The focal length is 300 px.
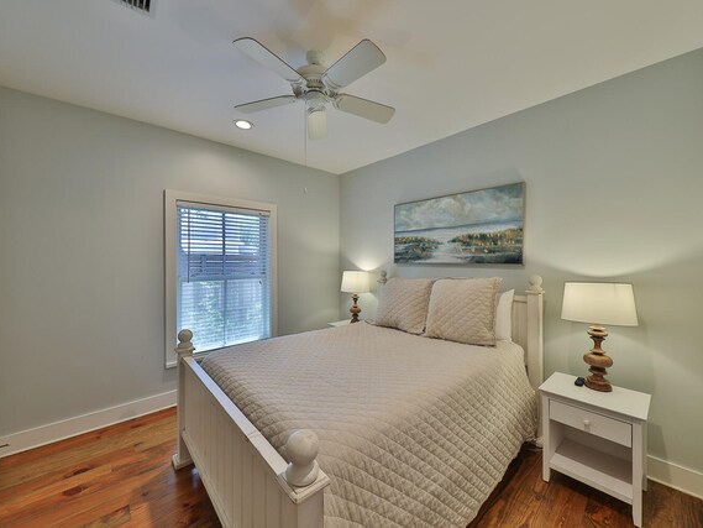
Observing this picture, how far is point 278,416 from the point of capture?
1.17 m

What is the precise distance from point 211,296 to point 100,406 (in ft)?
3.92

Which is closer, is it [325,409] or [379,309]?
[325,409]

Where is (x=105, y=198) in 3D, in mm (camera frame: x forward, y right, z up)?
(2425, -1988, 528)

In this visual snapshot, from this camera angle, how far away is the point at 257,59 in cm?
144

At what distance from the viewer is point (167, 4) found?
140 centimetres

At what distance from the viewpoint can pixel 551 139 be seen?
2.29 meters

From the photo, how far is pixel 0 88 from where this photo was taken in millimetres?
2028

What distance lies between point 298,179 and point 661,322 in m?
3.40

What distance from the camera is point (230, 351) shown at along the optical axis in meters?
1.96

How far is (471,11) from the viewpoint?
1468mm

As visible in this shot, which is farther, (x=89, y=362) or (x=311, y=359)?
(x=89, y=362)

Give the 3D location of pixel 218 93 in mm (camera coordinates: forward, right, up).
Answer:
(2144, -950, 1210)

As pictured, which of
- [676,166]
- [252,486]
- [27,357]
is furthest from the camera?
[27,357]

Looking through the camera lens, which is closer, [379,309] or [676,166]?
[676,166]

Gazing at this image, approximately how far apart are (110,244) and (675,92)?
401 centimetres

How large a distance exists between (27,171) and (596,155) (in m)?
3.96

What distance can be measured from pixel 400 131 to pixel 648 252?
6.55 feet

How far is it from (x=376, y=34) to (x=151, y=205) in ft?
7.43

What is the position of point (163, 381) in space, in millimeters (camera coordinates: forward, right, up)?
(2739, -1712, -1068)

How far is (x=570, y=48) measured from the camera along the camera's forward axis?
1.73 meters

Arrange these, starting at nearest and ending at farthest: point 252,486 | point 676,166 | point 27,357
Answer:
point 252,486 → point 676,166 → point 27,357

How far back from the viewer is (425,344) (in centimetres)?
215
